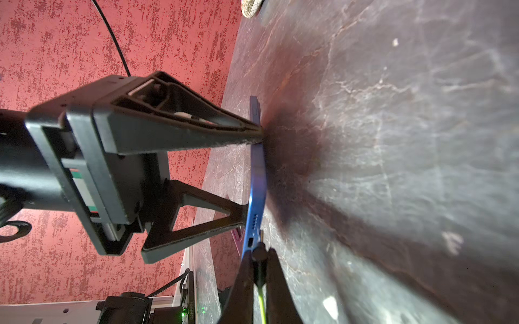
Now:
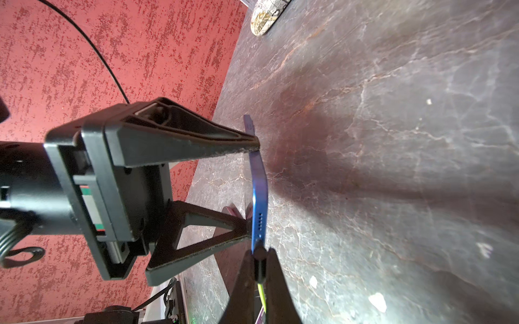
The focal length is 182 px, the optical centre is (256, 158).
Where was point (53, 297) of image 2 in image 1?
[97, 281]
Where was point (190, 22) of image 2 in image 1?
[191, 19]
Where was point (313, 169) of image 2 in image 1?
[284, 152]
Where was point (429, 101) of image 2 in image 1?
[395, 42]
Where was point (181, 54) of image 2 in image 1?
[185, 52]
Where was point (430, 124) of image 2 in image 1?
[395, 72]
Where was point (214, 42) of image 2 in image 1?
[217, 35]
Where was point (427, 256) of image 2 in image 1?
[383, 250]
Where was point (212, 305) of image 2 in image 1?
[210, 297]
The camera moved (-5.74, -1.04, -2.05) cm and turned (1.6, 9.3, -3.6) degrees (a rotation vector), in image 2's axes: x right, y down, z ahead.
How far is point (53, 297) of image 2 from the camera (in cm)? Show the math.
Same point in image 1: (97, 281)
Lens distortion: small, but non-square pixels can throw off triangulation
Depth ~ 48.5 cm
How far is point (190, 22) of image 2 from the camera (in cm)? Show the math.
Same point in image 1: (191, 19)
Lens distortion: small, but non-square pixels can throw off triangulation
Depth ~ 51.7 cm
